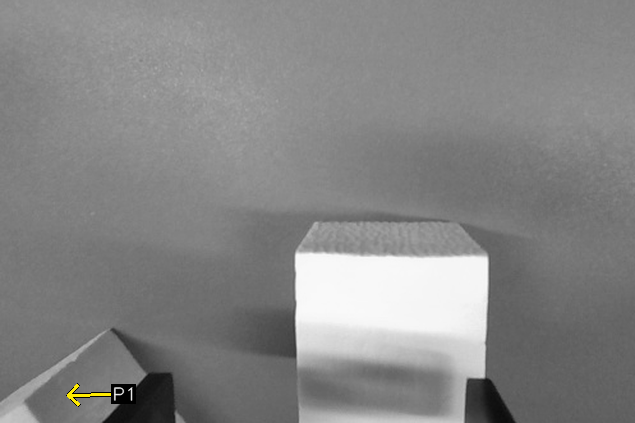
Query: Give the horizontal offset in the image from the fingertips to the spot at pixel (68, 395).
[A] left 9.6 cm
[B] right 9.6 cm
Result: [A] left 9.6 cm
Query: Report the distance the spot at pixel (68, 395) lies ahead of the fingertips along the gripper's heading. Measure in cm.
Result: 1.9 cm.
